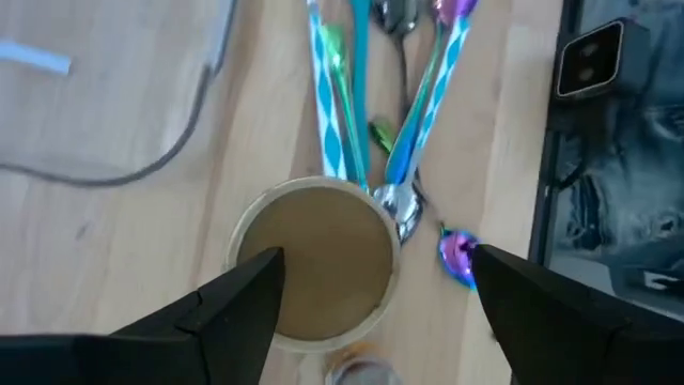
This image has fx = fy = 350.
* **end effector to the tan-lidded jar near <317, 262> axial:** 0.3 inches.
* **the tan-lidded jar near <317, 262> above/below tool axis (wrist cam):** Down by 0.3 inches.
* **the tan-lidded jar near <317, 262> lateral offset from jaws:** Left by 0.8 inches.
